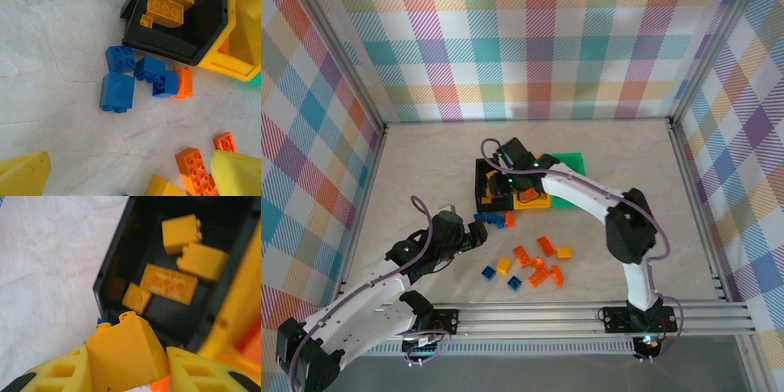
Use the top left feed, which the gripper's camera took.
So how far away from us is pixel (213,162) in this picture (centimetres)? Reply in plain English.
Somewhere near 9.1 centimetres.
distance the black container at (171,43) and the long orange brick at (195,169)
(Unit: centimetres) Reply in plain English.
Just about 17.5 centimetres.
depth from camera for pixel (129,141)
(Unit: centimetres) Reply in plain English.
It's roughly 21.1 centimetres from the lens.
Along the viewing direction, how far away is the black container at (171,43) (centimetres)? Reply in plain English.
The depth is 20.5 centimetres.
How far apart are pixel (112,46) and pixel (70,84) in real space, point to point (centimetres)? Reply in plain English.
Best guess: 7.0 centimetres.
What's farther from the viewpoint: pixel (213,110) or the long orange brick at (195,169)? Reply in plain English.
Looks like pixel (213,110).
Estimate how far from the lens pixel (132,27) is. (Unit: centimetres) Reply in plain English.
Somewhere near 18.1 centimetres.
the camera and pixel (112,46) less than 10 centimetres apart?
no
